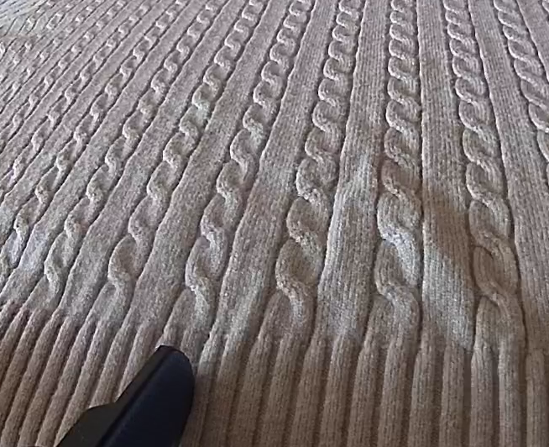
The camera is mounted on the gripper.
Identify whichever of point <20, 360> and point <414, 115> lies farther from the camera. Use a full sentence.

Out of point <20, 360> and point <414, 115>, the one further from the camera is point <414, 115>.

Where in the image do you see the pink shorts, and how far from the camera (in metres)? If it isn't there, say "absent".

absent

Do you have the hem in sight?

yep

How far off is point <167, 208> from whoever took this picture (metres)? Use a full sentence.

The distance from the camera to point <167, 208> is 0.170 meters.

